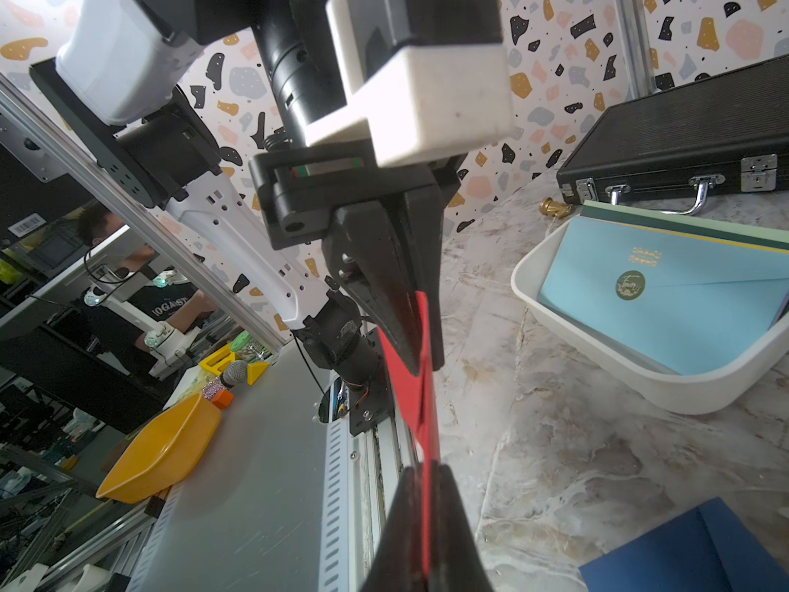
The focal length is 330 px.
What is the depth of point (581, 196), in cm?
53.7
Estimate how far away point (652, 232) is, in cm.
33.4
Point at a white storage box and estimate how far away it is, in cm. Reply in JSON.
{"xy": [699, 393], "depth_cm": 23.9}
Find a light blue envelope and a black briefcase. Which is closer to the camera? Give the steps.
Light blue envelope: pixel (686, 297), depth ≈ 29.0 cm
Black briefcase: pixel (745, 130), depth ≈ 37.2 cm
Compare the depths: 29.0 < 37.2
Closer: light blue envelope
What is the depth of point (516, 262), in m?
0.549
